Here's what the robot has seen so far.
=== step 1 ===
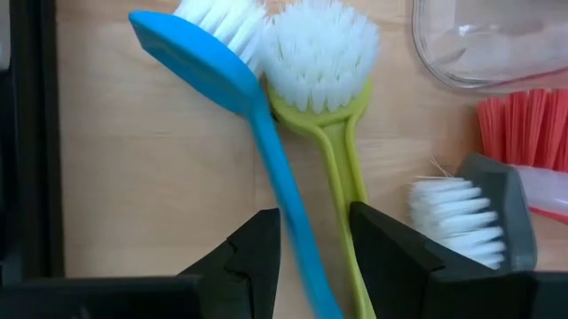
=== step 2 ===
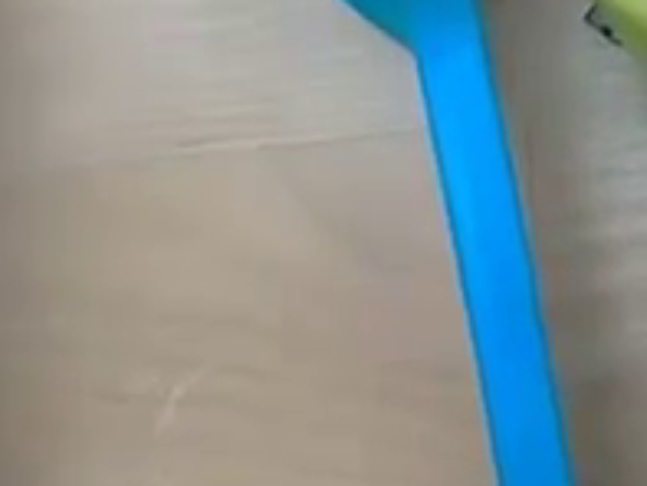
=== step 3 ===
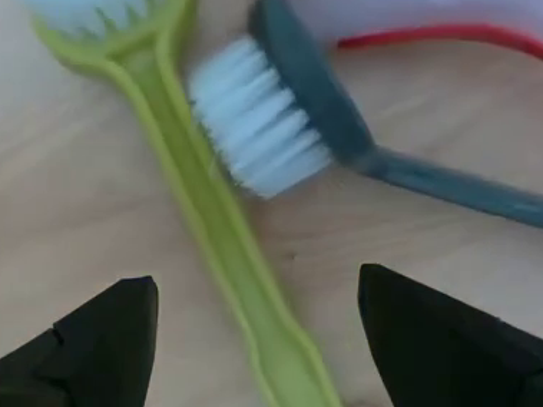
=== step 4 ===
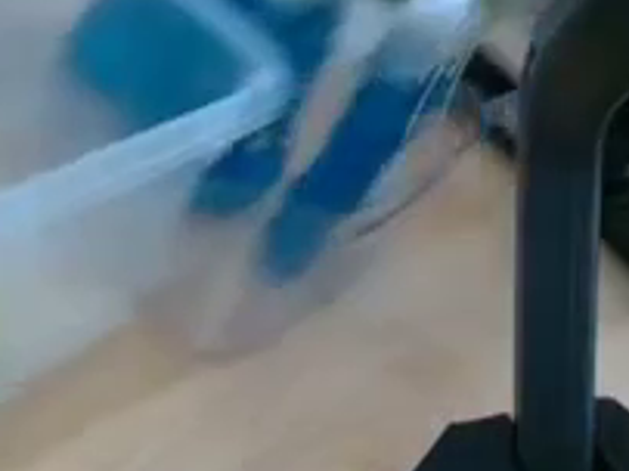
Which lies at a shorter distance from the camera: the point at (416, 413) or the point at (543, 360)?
The point at (543, 360).
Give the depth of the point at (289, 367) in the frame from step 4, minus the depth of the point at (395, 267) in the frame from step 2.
0.349 metres.
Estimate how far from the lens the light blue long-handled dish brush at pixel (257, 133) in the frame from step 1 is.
~0.109 metres.
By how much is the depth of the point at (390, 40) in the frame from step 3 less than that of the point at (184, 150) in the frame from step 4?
0.197 metres.
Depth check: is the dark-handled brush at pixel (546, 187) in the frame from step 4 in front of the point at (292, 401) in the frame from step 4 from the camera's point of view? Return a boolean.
True
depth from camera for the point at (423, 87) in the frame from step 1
~0.129 metres.
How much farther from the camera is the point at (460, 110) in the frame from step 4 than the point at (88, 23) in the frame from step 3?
0.603 metres.
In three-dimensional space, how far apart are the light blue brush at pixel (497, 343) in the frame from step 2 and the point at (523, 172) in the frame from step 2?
~0.022 metres.
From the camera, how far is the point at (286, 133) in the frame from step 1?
~0.127 metres.
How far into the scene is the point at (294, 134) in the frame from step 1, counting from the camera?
~0.128 metres.
